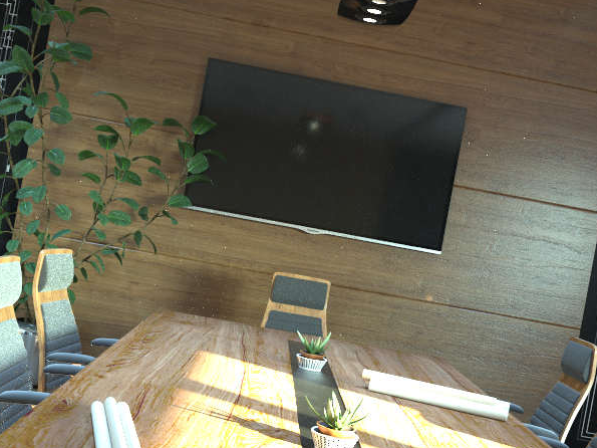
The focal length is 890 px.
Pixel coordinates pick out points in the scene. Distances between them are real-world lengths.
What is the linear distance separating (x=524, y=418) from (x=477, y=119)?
2.39 m

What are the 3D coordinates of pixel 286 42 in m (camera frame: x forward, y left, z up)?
(6.89, 0.09, 1.40)

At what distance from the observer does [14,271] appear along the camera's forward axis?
3.66 metres

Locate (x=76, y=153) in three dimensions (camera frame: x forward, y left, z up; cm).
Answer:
(685, 169, 54)

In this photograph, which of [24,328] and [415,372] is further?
[24,328]

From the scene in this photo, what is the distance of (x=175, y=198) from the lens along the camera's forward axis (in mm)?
6634

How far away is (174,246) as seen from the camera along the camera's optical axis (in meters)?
6.88

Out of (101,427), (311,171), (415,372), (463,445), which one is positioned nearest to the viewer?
(101,427)

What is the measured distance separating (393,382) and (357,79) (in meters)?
3.54

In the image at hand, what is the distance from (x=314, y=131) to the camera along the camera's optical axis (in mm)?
6833

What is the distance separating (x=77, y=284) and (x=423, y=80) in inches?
122

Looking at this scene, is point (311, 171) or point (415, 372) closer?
point (415, 372)

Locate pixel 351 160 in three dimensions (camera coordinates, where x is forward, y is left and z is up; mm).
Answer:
(6841, -411, 490)

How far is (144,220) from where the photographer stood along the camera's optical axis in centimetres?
678

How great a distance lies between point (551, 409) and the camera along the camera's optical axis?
4.70 meters

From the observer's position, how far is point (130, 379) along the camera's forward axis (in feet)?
10.6

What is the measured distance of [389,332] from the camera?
6927mm

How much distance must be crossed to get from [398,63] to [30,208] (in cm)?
295

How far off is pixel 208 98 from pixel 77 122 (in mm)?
1010

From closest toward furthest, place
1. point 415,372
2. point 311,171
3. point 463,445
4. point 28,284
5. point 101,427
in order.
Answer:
point 101,427
point 463,445
point 415,372
point 28,284
point 311,171

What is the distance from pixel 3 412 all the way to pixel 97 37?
4057 mm

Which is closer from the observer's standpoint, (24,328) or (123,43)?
(24,328)

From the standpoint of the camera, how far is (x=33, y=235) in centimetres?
685
